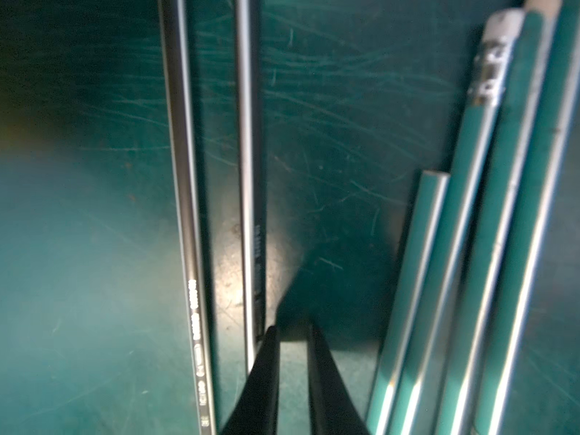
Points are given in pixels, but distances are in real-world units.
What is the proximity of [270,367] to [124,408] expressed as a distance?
0.103m

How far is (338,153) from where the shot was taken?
0.254ft

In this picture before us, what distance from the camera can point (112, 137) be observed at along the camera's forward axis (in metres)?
0.086

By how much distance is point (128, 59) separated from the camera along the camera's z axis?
0.256 feet

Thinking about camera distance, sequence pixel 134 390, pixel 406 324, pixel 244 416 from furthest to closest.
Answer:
pixel 134 390
pixel 406 324
pixel 244 416

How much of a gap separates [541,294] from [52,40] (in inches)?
7.10

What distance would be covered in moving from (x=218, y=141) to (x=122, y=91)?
0.037m

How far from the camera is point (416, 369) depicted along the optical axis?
3.60 inches

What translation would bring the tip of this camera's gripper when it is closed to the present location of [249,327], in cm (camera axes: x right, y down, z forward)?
(-1.9, -0.7, 0.3)

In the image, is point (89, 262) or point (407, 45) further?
point (89, 262)

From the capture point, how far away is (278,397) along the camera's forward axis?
0.336ft

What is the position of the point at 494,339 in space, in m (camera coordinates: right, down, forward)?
(0.068, 0.038, 0.084)

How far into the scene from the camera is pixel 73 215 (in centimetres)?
9.8

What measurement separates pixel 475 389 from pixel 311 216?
0.277 feet

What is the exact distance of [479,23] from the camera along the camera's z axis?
0.064 meters

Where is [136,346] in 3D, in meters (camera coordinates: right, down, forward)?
(-0.072, 0.056, 0.113)

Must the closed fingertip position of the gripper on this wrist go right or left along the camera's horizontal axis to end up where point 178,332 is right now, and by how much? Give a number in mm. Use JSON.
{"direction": "left", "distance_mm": 52}

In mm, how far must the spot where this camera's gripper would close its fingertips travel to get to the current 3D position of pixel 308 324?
10

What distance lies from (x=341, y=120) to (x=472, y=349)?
8.5cm

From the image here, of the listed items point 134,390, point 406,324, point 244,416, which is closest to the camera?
point 244,416

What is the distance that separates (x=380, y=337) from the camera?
94 mm

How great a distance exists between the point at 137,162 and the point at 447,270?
4.40 inches

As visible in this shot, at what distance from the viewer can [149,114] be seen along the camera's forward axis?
8.2 cm

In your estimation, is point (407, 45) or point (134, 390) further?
point (134, 390)

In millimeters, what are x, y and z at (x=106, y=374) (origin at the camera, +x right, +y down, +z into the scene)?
(-91, 73, 121)

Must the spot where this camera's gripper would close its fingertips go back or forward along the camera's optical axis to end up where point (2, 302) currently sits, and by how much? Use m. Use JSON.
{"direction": "forward", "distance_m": 0.022}
